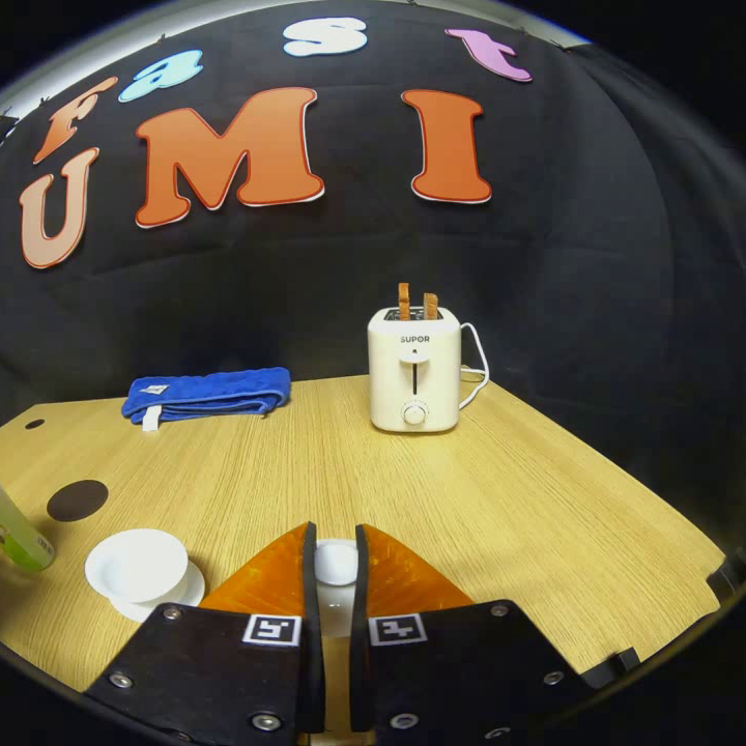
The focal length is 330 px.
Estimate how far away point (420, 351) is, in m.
0.382
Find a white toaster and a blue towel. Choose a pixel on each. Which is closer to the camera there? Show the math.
White toaster: at (413, 345), depth ~ 38.1 cm
Blue towel: at (242, 392), depth ~ 56.8 cm
Depths: 38.1 < 56.8
Closer to the camera: white toaster
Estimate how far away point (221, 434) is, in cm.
48.3
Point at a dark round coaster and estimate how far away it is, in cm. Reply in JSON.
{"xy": [73, 504], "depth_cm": 28.8}
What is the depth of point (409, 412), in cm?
40.5
